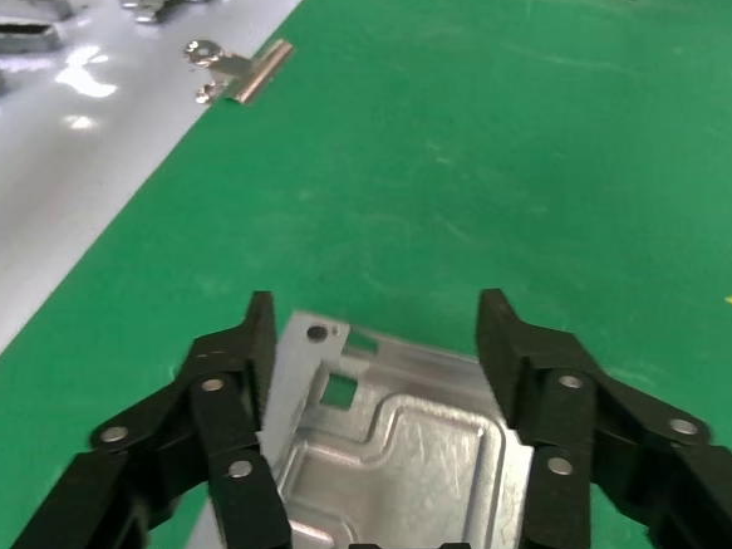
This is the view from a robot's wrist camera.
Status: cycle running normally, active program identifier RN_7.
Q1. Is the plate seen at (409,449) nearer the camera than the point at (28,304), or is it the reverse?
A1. The plate seen at (409,449)

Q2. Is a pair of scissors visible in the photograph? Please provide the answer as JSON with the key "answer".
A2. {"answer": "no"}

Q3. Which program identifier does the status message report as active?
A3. The active program identifier is RN_7.

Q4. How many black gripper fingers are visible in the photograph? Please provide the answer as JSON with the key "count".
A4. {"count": 2}

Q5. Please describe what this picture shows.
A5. The picture shows two black gripper fingers on either side of a stamped silver metal part on a green surface, with a shiny grey surface and a metal clip at the upper left.

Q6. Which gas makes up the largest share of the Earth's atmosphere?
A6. Nitrogen makes up the largest share of the Earth's atmosphere.

